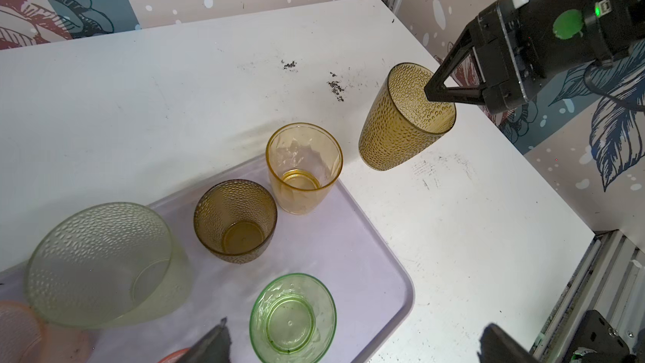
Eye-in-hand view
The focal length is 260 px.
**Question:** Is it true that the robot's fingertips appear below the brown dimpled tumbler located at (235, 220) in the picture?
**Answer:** Yes.

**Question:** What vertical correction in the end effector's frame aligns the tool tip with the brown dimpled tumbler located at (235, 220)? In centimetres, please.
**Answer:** In the tool frame, the vertical correction needed to align with the brown dimpled tumbler located at (235, 220) is 8.4 cm down.

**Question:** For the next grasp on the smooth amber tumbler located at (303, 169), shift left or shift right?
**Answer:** Left, no doubt.

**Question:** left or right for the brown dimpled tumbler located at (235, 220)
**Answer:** Left for the brown dimpled tumbler located at (235, 220).

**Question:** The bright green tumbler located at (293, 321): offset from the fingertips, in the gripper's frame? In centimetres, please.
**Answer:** Using the gripper's own axes, the move from the fingertips to the bright green tumbler located at (293, 321) is 6.6 cm to the left, 16.6 cm down and 13.5 cm forward.

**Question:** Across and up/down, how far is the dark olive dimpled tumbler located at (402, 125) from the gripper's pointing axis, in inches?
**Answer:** To center the dark olive dimpled tumbler located at (402, 125) on the tool axis, the gripper moves 1.9 in to the right and 1.2 in up.

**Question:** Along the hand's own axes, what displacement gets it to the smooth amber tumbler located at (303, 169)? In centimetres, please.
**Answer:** In the end effector's own frame, reaching the smooth amber tumbler located at (303, 169) takes a move of 6.9 cm to the left, 5.3 cm down and 28.1 cm forward.

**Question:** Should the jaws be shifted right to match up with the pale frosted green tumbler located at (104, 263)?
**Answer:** No

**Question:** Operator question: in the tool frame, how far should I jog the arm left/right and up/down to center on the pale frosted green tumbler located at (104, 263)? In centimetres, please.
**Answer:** The in-plane displacement from the gripper axis to the pale frosted green tumbler located at (104, 263) amounts to 20.5 cm to the left and 6.0 cm down.

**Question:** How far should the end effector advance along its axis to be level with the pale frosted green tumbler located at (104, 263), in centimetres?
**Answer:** The pale frosted green tumbler located at (104, 263): 10.6 cm.

